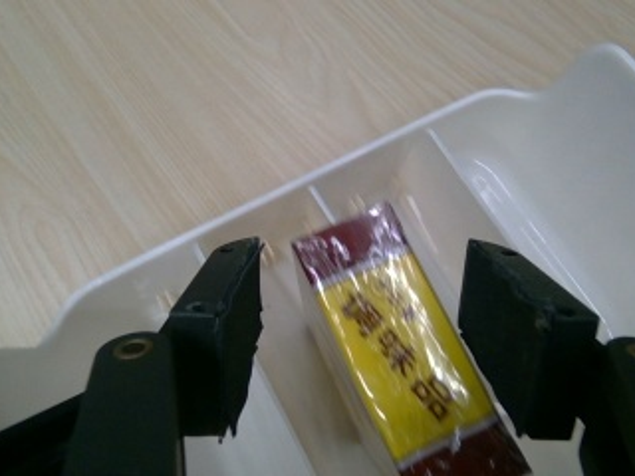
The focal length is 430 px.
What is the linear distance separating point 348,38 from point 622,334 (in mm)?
221

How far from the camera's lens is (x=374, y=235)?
0.128 meters

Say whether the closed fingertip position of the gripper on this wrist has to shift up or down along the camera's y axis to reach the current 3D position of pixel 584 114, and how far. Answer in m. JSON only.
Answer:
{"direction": "up", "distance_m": 0.056}

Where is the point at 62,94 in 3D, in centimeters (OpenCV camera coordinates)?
(-14.8, -8.4, 24.9)

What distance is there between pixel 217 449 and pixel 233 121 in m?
0.169

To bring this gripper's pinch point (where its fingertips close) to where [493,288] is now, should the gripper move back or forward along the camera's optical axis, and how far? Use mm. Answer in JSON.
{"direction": "back", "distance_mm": 26}

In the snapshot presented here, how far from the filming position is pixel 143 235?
223 mm

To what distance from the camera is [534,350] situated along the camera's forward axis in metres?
0.072

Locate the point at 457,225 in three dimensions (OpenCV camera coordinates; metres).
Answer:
(0.072, -0.007, 0.223)

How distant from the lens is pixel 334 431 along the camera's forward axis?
0.632 ft

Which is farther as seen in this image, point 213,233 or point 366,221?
point 213,233

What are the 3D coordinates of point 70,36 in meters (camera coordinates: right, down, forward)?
(-0.152, -0.124, 0.263)

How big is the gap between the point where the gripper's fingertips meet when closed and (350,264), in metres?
0.013

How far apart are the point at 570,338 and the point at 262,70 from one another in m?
0.234

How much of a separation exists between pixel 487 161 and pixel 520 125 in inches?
1.20

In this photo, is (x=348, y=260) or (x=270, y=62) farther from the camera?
(x=270, y=62)

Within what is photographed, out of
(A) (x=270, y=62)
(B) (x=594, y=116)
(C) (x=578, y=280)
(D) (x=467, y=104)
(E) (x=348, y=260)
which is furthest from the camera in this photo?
(A) (x=270, y=62)

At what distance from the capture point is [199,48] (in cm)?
26.2

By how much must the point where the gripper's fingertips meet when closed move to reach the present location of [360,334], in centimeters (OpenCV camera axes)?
(0.3, 2.0, 0.7)

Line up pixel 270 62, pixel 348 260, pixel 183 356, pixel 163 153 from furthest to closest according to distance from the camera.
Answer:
pixel 270 62 → pixel 163 153 → pixel 348 260 → pixel 183 356

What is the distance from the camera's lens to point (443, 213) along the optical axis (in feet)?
0.736

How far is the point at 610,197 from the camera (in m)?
0.183

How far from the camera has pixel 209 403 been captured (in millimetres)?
74

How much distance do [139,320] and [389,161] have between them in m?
0.139

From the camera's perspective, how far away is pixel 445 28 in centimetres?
26.9

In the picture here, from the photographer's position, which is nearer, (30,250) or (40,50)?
(30,250)

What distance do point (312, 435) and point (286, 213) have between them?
0.102 metres
